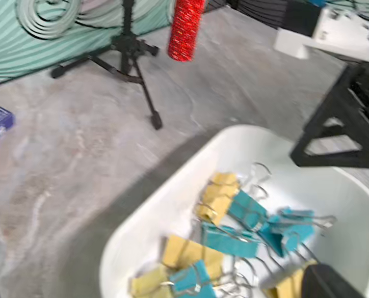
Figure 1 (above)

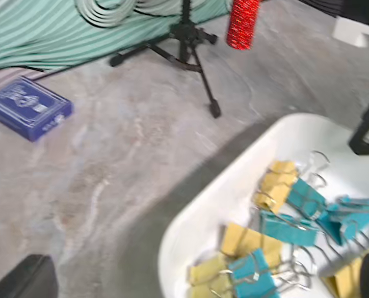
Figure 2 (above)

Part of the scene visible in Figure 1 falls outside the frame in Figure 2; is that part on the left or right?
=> right
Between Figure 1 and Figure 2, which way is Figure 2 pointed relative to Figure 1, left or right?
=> left
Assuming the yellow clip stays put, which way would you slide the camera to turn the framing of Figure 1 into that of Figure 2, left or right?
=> left
